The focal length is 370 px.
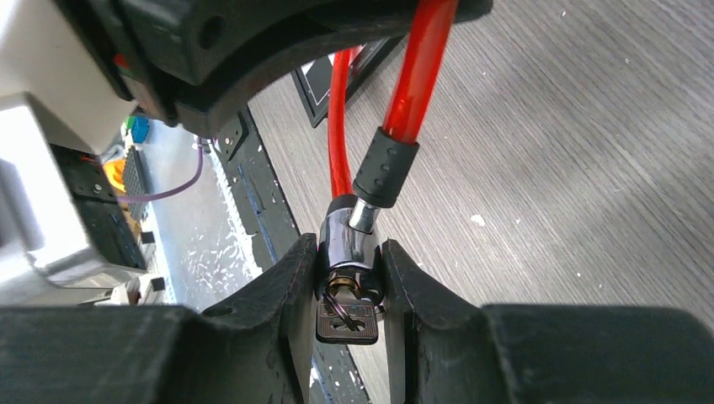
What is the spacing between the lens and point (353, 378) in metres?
0.356

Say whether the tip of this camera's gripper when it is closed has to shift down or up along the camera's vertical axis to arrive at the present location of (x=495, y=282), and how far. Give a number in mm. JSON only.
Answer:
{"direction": "down", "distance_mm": 36}

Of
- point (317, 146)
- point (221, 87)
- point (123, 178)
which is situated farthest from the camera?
point (123, 178)

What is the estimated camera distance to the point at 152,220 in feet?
2.697

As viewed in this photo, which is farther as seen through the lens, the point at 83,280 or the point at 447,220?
the point at 447,220

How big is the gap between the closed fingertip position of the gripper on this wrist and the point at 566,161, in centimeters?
14.1

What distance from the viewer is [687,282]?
6.82 inches

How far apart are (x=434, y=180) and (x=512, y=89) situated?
8.2 centimetres

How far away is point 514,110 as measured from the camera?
0.746 feet

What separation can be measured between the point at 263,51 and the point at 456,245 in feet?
0.662

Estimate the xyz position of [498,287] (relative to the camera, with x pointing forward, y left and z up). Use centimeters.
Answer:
(24.2, -9.3, -5.6)

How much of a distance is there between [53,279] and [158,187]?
79.7cm

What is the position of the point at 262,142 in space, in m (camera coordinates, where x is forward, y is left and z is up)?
(0.456, 0.121, 0.076)

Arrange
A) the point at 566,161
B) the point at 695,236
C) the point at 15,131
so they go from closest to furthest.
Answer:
the point at 15,131 → the point at 695,236 → the point at 566,161

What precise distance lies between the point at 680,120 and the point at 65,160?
9.48 inches

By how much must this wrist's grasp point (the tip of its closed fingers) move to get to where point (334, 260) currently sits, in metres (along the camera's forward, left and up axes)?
(-0.026, 0.005, -0.002)

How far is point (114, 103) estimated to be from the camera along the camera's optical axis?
100 millimetres

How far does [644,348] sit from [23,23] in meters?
0.112

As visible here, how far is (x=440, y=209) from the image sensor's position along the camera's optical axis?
0.889ft

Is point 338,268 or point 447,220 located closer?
point 338,268

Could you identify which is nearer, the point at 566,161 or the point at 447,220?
the point at 566,161

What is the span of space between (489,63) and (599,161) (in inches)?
3.60

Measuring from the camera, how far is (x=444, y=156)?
266 mm

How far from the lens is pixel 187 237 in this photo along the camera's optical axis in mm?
663

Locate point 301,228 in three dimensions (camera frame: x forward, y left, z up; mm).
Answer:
(403, 64, -28)

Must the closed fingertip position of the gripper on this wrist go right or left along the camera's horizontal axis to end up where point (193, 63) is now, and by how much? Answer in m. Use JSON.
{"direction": "left", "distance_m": 0.033}

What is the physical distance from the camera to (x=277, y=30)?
104 mm
